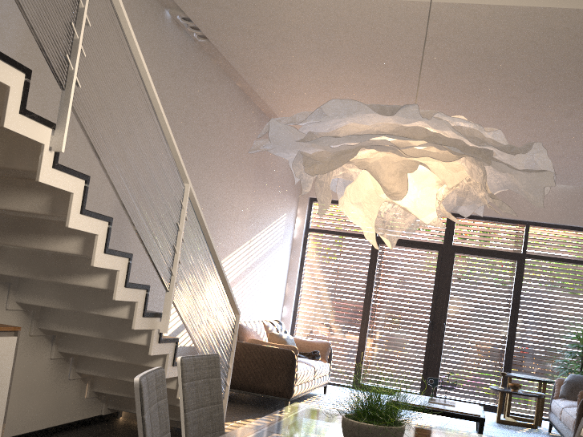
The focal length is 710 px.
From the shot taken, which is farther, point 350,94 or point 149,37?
point 350,94

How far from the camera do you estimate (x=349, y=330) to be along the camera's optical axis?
11.1 m

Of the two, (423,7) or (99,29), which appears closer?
(99,29)

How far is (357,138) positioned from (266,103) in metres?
6.10

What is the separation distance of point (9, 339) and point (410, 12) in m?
3.53

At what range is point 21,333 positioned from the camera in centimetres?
473

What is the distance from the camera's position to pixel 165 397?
8.27ft

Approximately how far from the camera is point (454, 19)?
5265 mm

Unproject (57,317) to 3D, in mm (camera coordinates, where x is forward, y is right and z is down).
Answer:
(4836, -1584, 670)

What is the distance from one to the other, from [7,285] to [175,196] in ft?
3.94

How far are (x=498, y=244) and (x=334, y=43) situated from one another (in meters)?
5.73

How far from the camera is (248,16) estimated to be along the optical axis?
582cm

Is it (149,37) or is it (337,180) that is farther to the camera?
(149,37)

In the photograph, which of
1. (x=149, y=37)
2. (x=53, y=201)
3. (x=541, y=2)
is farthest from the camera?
(x=149, y=37)

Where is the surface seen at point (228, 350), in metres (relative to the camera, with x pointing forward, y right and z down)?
(5.91, -0.52, 1.11)

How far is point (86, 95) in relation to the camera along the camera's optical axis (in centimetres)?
348

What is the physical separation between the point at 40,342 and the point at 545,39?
428 cm

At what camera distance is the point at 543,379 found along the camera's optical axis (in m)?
9.60

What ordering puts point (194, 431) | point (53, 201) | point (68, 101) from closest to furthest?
point (194, 431)
point (68, 101)
point (53, 201)

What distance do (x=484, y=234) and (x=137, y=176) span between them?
780 cm

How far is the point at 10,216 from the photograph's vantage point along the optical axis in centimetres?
402

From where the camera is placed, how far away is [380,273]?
11.1 meters

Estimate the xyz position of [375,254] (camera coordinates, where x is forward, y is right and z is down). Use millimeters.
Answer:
(11102, 1324, 568)
